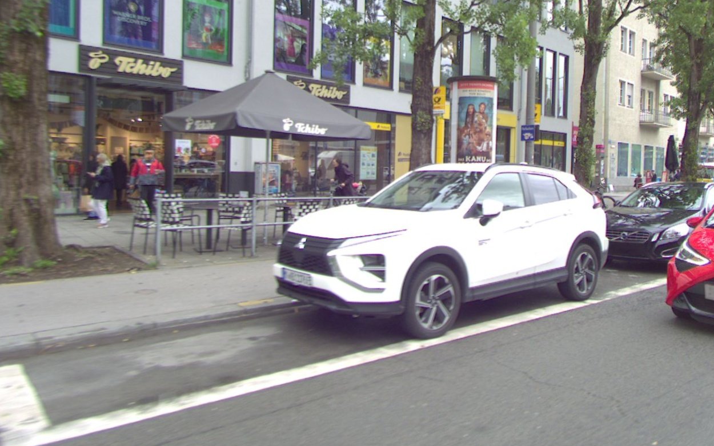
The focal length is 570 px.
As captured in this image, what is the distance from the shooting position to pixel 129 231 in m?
11.9

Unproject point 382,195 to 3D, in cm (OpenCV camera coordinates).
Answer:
(31, -33, 684)

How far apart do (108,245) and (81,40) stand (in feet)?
23.0

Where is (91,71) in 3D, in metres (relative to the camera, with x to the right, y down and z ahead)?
(-6.78, -3.76, 14.75)

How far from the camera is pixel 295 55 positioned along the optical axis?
18653mm

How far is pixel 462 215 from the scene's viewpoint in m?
5.57

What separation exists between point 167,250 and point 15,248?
218 centimetres

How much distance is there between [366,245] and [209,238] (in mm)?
6770

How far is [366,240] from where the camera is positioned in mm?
5031

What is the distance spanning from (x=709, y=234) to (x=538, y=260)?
5.78ft

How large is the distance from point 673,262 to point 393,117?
58.6 feet

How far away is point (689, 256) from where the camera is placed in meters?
5.74

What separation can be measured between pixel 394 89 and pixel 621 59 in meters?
26.2

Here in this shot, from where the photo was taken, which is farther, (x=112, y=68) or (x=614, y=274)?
(x=112, y=68)

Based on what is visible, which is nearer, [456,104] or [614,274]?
[614,274]

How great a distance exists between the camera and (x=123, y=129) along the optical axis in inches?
895

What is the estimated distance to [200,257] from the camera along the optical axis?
904cm

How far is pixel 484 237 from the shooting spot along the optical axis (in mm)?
5710

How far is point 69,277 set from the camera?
7.36 metres

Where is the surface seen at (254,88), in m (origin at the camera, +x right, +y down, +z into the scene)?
(-1.69, -2.16, 9.38)

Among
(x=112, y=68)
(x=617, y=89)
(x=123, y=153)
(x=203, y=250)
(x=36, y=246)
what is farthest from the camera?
(x=617, y=89)

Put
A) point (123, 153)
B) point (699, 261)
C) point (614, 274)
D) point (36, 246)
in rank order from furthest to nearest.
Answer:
point (123, 153)
point (614, 274)
point (36, 246)
point (699, 261)

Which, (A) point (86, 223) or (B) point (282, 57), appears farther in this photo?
(B) point (282, 57)
